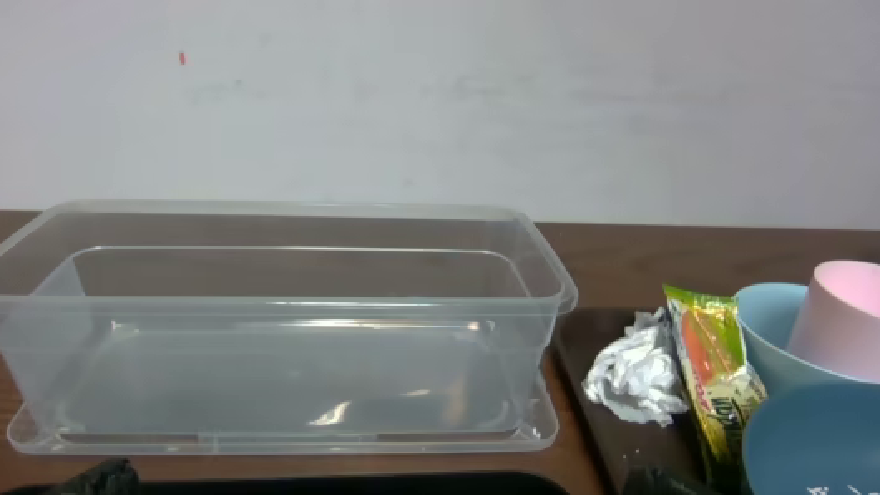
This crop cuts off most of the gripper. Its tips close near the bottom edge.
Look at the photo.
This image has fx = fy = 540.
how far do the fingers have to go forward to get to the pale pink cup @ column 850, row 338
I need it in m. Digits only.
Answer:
0.196
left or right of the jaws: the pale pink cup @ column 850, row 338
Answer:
right
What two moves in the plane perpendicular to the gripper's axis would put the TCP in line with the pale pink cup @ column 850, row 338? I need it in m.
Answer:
0.269 right, 0.082 down
